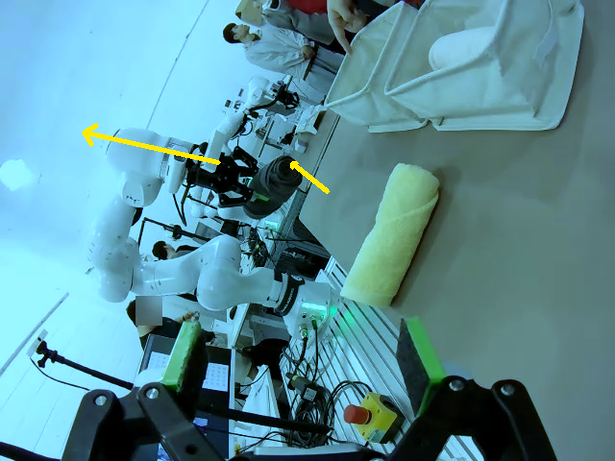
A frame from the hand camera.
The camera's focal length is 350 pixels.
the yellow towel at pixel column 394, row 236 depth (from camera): 483 millimetres
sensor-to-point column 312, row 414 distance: 874 millimetres
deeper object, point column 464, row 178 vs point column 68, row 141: point column 68, row 141
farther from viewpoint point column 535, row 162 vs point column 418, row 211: point column 418, row 211
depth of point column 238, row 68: 4289 millimetres
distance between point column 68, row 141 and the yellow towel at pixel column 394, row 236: 4806 millimetres
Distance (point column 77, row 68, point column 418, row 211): 5032 millimetres
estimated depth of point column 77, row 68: 3566 millimetres
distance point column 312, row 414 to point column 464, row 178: 736 millimetres
